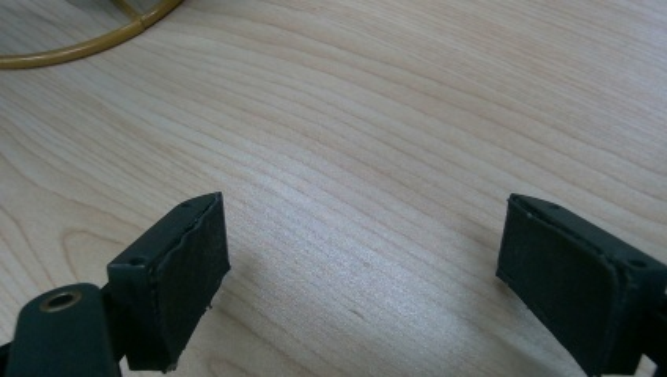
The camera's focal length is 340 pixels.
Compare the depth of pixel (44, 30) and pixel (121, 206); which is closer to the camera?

pixel (121, 206)

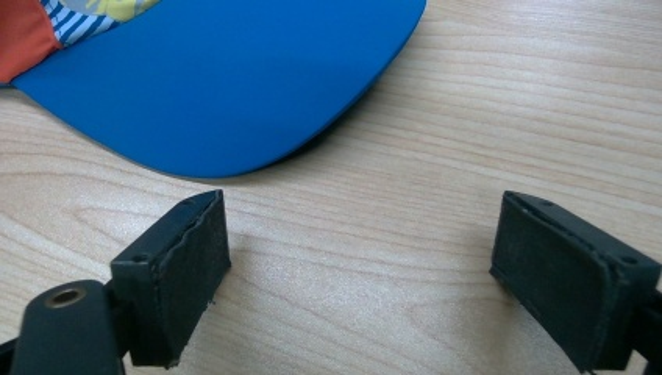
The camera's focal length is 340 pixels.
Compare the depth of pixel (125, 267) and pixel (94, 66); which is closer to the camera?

pixel (125, 267)

